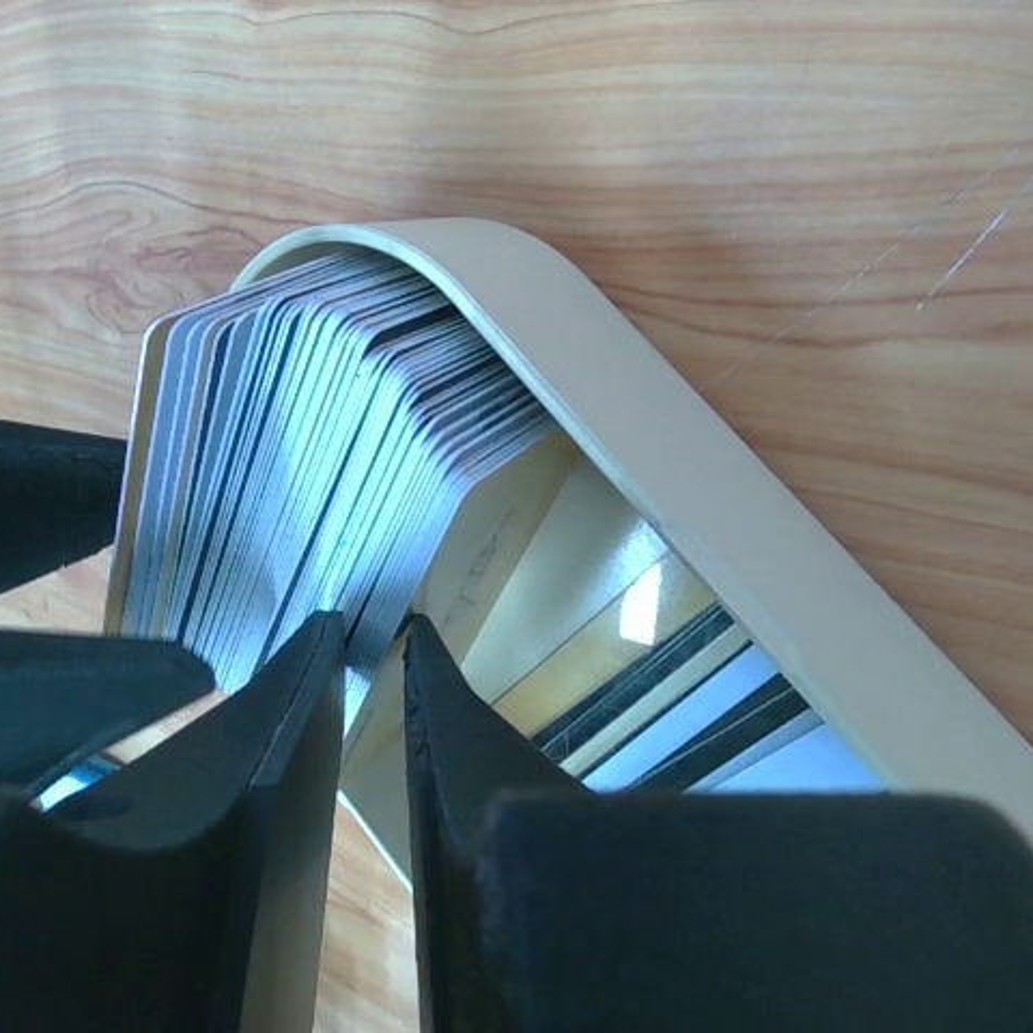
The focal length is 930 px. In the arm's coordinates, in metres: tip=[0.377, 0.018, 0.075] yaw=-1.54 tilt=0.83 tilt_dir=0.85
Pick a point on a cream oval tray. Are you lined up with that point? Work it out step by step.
Cream oval tray: pixel (848, 646)
Spot straight below the gripper: (524, 550)
Error right in the picture ≈ 0.065 m
Error up in the picture ≈ 0.009 m (measured in the arm's xy plane; from this camera angle, the point appears below the landing spot)
Picture right, in the arm's axes = (cos(yaw), sin(yaw)) = (cos(-1.54), sin(-1.54)) = (0.031, -1.000)
Picture up, in the arm's axes = (-sin(yaw), cos(yaw)) = (1.000, 0.031)
Move = error right · picture right + error up · picture up = 0.065 · (0.031, -1.000) + 0.009 · (1.000, 0.031) = (0.011, -0.065) m
Target = tip + move = (0.377, 0.018) + (0.011, -0.065) = (0.388, -0.047) m
Length of the move = √(0.011² + (-0.065)²) = 0.066 m
Lined up (within 0.02 m)? 0.066 ≥ 0.02, so no
